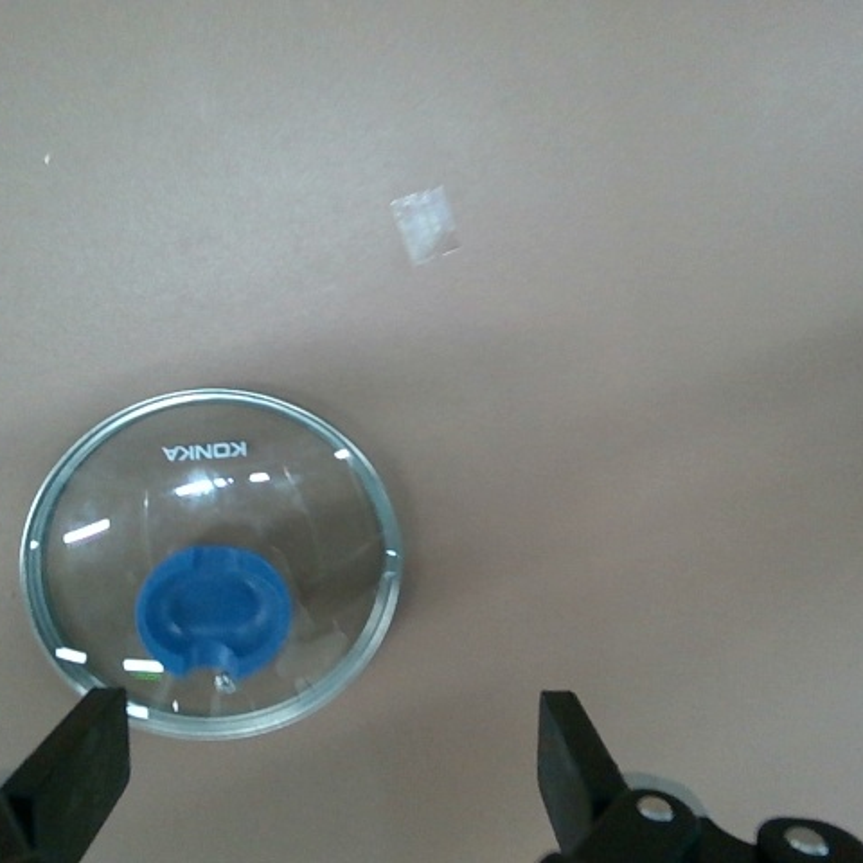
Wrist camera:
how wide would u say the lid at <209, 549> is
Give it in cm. 17.4cm
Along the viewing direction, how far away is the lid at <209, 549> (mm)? 291mm
